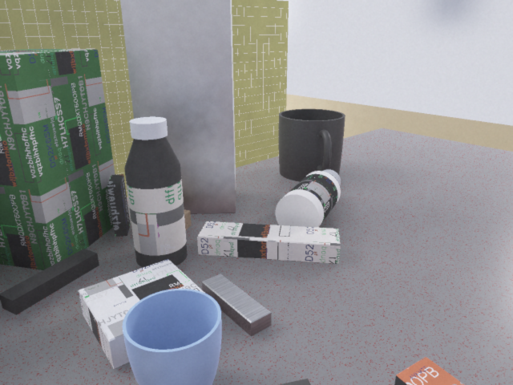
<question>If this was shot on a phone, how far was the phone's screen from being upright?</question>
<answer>about 21°</answer>
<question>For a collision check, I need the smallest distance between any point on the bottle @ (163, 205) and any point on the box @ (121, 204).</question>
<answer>about 0.04 m</answer>
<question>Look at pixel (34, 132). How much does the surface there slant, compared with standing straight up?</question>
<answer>about 0°</answer>
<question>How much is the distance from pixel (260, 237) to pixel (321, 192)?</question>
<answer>about 0.09 m</answer>
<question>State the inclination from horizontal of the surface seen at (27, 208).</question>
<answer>about 90°</answer>
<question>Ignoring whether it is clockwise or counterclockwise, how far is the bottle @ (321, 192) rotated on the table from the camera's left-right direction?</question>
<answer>about 65°</answer>
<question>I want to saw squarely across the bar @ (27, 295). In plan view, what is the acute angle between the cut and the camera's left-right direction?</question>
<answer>about 28°</answer>
